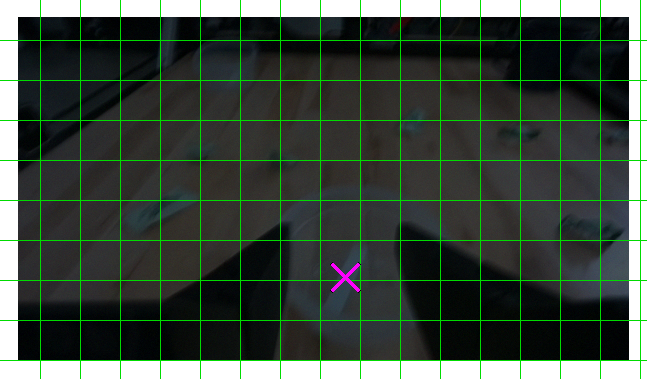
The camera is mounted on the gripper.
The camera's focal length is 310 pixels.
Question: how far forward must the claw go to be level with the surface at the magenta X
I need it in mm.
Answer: 95

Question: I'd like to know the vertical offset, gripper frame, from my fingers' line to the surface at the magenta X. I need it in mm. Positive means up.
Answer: -86

